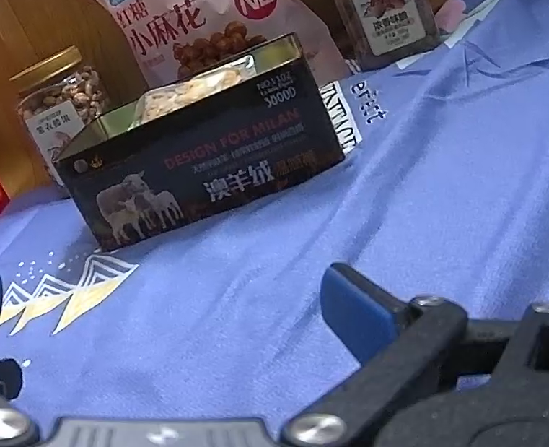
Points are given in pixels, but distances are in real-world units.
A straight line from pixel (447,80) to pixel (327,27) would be 0.205 metres long.
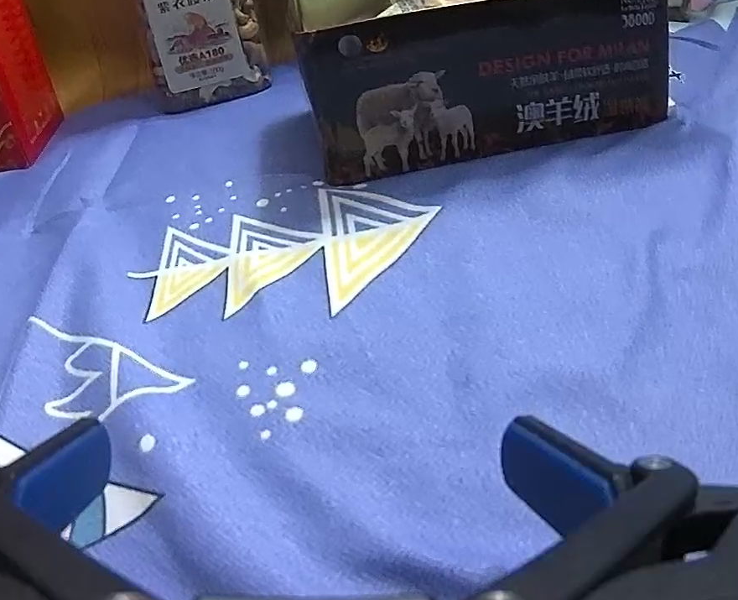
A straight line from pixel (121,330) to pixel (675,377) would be 0.223 metres long.
